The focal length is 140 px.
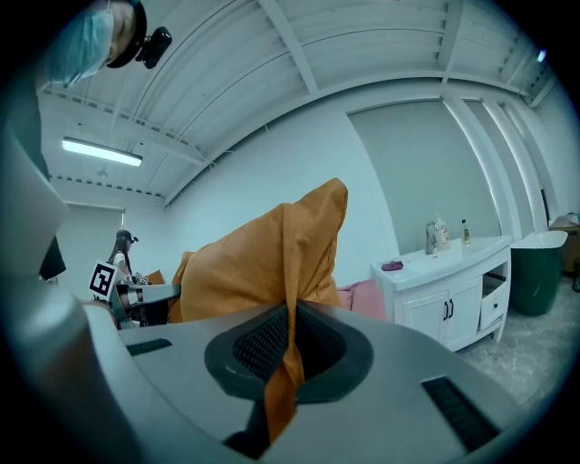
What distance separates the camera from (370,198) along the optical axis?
1.108 m

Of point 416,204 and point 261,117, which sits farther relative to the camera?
point 261,117

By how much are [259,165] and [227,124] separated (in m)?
0.828

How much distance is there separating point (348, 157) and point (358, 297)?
1.260 m

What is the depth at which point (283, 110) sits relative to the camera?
1363 mm

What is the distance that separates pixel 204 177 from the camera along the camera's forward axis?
2.129m

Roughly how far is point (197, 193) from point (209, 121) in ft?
4.210

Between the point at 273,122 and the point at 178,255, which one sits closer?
the point at 273,122

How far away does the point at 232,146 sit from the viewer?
1873 mm

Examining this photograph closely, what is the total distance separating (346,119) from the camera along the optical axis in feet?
3.987

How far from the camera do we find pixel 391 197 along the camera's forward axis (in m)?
1.125

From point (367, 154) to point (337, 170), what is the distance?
34.4 centimetres

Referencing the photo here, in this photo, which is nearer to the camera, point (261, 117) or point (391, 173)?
point (391, 173)

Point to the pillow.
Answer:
(263,262)

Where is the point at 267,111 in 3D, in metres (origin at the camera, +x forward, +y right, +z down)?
(1.429, -0.308, -1.563)

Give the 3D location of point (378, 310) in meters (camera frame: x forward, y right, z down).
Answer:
(0.426, 0.328, 0.297)

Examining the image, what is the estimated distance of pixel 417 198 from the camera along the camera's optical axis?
1.022 meters

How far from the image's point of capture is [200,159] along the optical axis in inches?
72.64
